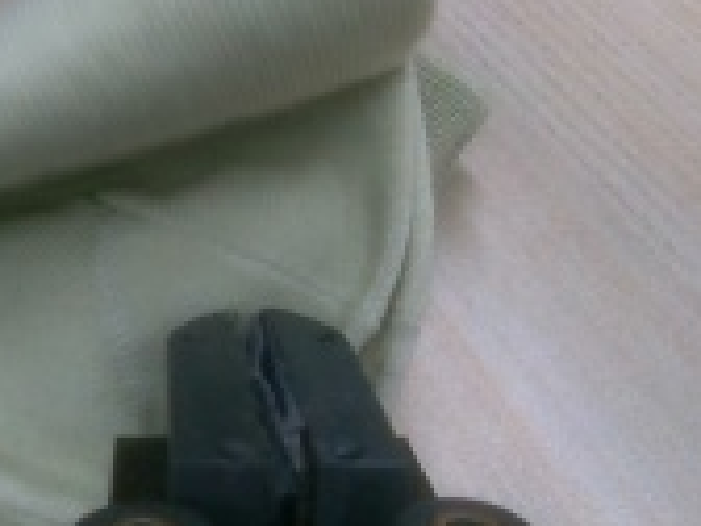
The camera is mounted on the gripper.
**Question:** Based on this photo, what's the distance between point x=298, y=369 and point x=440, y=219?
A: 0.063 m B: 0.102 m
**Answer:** A: 0.063 m

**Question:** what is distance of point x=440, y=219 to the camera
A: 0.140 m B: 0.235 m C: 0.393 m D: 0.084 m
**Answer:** A: 0.140 m

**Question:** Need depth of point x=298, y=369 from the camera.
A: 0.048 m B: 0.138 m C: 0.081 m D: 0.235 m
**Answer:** C: 0.081 m

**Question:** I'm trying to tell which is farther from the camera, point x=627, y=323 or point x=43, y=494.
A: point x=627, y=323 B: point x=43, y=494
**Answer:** A: point x=627, y=323

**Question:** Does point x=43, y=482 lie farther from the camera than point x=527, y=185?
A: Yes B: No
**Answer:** B: No

